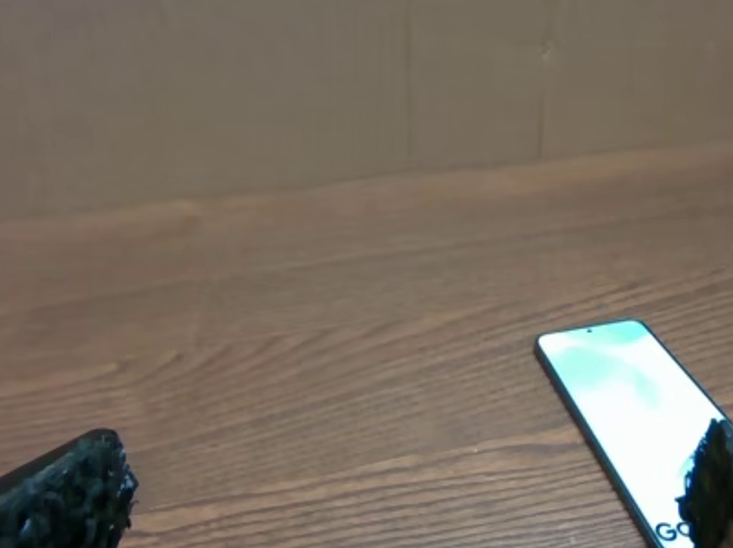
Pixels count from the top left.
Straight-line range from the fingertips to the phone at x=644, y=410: 26 centimeters.
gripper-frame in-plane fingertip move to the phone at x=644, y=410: 12 centimeters to the right, then 14 centimeters down.
